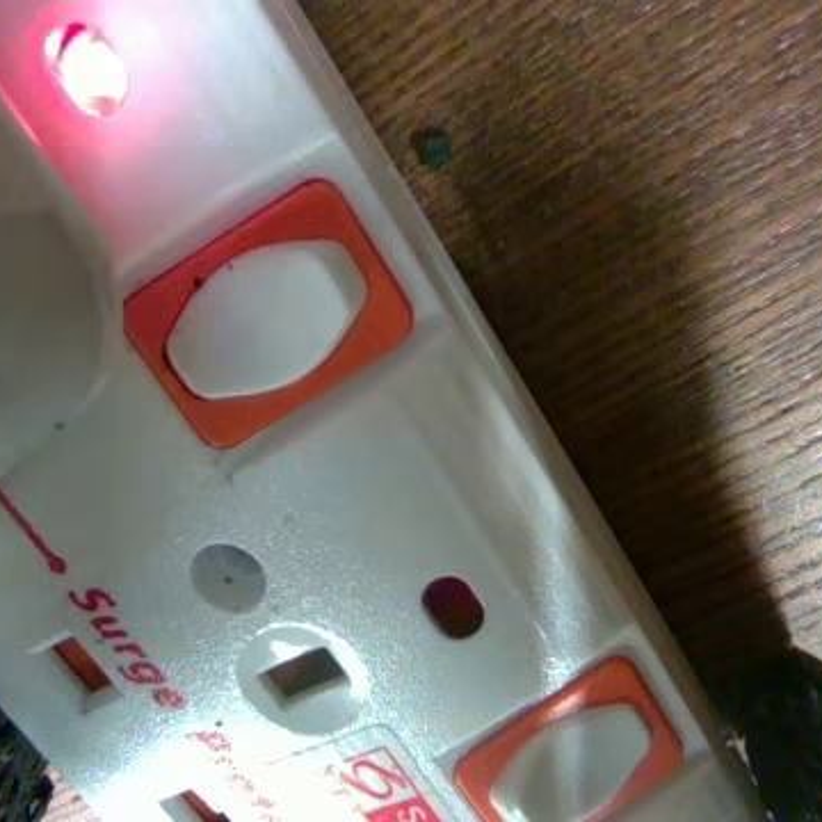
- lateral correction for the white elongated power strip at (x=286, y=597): left
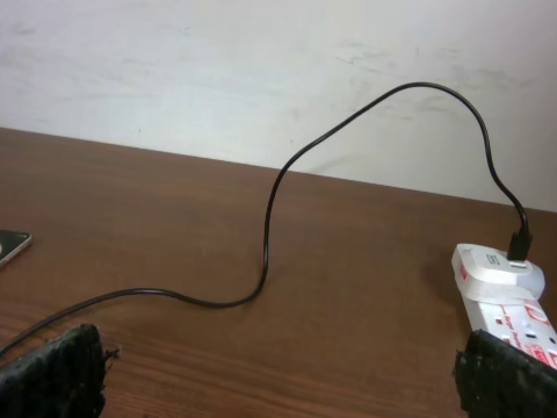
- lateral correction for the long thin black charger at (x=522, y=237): right
